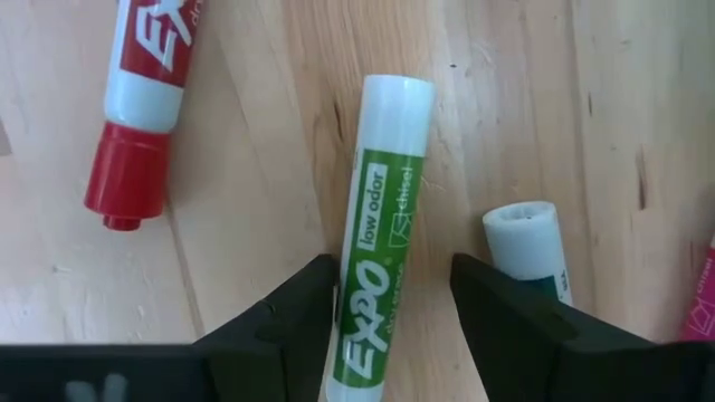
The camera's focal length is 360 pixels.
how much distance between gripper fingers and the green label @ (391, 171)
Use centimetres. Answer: approximately 3.7cm
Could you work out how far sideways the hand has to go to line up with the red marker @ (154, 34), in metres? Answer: left: 0.057m
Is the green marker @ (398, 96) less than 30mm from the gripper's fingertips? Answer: nope
